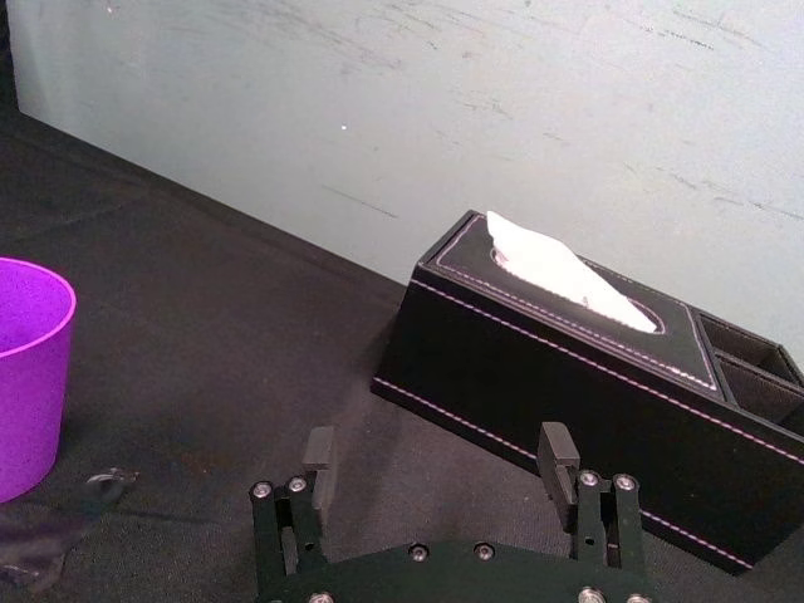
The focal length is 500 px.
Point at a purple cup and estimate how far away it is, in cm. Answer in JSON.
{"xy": [25, 378], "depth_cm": 16.4}
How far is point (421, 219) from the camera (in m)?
0.69
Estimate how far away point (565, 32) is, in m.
0.54
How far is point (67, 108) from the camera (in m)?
0.83
